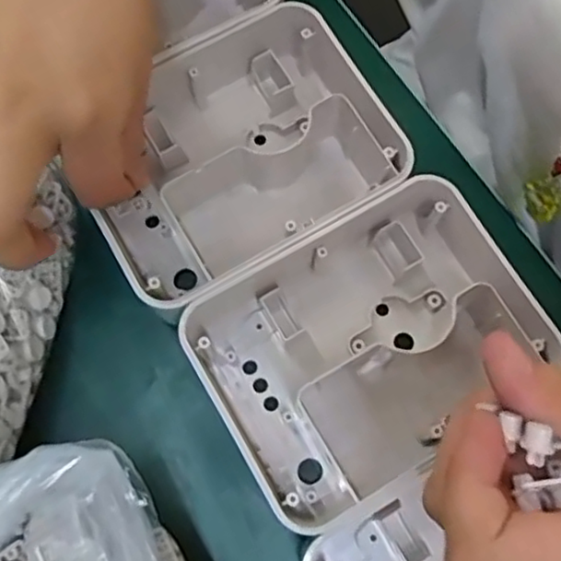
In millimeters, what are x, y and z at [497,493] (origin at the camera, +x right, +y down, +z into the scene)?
(50, 49, 151)

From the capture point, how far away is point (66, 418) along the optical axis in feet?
0.93

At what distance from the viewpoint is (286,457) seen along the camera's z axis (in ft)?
0.89

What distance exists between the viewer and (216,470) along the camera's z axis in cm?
27.7

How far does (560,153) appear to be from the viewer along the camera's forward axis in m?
0.24

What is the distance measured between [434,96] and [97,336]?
0.20 meters

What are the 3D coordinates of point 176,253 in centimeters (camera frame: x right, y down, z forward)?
(-4.8, -1.2, 29.8)

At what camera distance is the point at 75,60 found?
0.677 feet

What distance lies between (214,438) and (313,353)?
0.06 meters

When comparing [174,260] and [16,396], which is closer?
[16,396]

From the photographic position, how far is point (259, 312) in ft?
0.94

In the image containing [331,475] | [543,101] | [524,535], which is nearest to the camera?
[524,535]

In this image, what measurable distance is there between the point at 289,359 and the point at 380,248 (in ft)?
0.21

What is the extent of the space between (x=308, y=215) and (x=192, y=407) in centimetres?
10.4

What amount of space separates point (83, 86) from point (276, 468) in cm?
16.3

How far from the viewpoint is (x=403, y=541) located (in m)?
0.26

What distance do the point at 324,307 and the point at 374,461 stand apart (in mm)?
69

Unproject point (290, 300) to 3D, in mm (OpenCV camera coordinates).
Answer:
(5, 9, 291)

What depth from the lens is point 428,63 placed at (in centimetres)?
31.9

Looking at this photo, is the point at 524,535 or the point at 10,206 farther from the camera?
the point at 10,206

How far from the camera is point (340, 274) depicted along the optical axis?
0.964 ft

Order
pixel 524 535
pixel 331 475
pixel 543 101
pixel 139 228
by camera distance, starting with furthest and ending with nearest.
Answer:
pixel 139 228
pixel 331 475
pixel 543 101
pixel 524 535
